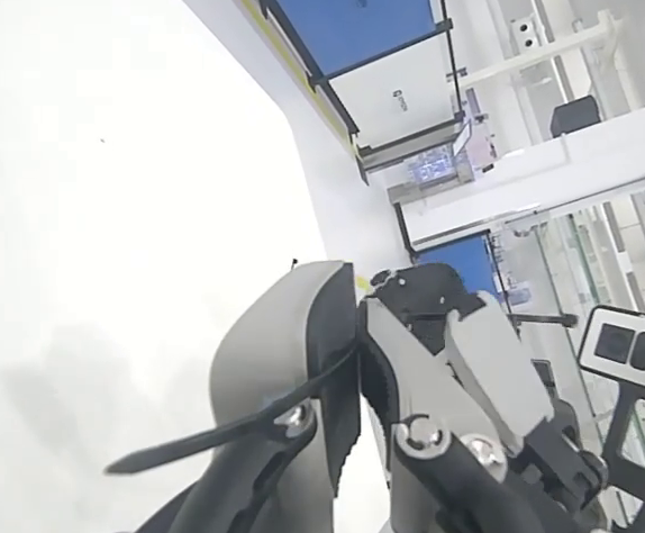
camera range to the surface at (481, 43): 390.3 centimetres
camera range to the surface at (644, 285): 416.1 centimetres
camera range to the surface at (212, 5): 164.8 centimetres
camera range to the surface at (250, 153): 55.0 centimetres
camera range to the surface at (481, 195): 322.7 centimetres
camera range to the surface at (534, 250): 406.8 centimetres
